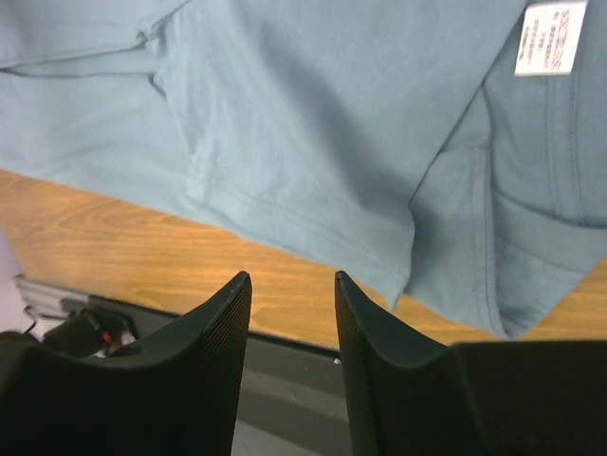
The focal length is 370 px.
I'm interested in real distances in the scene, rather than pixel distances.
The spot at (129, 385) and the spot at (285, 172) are 8.3 inches apart.
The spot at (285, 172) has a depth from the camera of 9.9 inches.
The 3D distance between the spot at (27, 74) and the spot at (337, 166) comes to 14.7 inches.
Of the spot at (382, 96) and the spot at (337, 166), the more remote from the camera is the spot at (337, 166).
